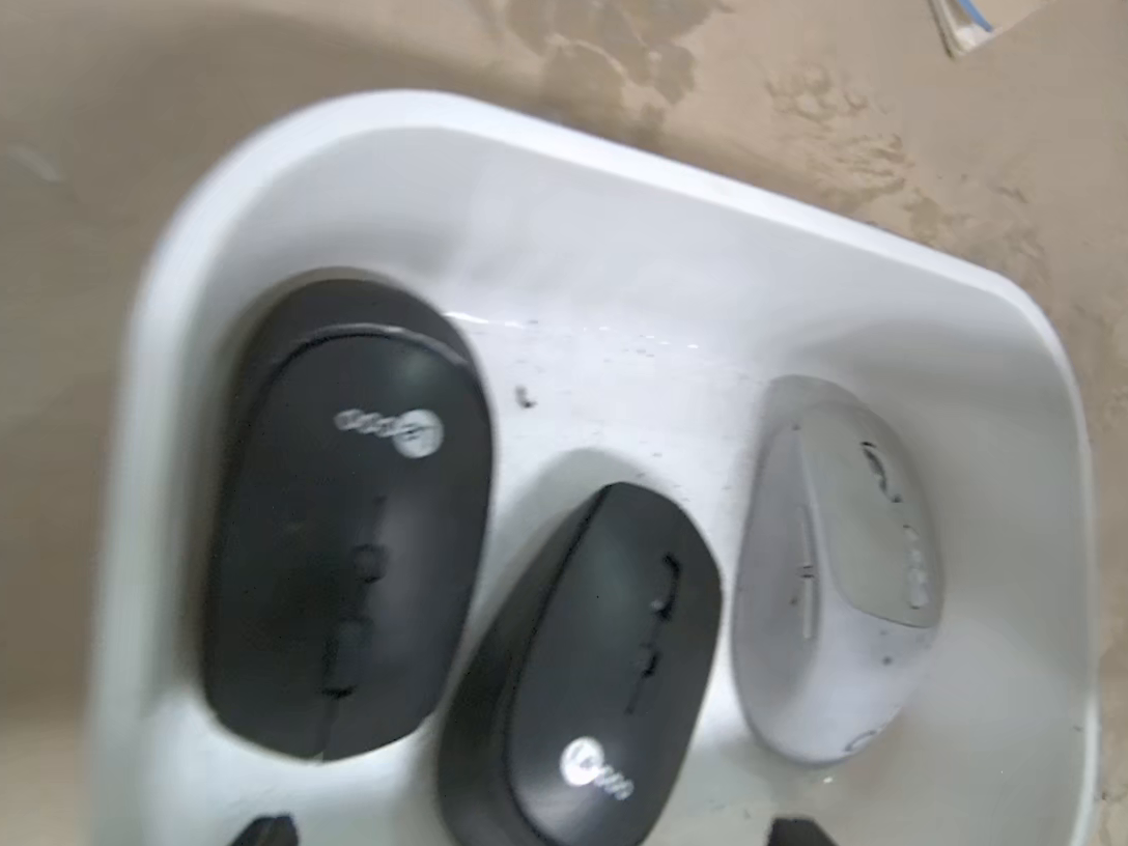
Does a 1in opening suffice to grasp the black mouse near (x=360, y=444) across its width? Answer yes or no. no
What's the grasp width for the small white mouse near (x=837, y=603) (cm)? 6.0cm
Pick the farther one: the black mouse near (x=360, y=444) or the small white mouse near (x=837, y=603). the small white mouse
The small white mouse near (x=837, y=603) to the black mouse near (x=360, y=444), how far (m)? 0.136m
